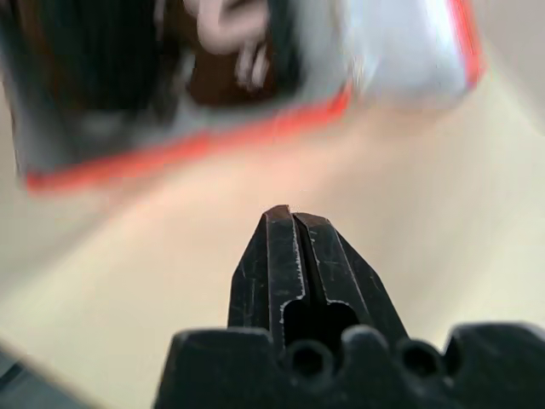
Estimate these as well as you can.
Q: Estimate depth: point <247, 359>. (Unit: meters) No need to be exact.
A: 0.05 m.
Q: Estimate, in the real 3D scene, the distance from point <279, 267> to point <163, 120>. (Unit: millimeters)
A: 159 mm.
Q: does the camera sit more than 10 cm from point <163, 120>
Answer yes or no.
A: Yes.
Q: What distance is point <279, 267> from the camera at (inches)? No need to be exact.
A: 3 in.
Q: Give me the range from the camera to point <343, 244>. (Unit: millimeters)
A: 76 mm.
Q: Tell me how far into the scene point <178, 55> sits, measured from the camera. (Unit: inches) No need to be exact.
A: 8 in.
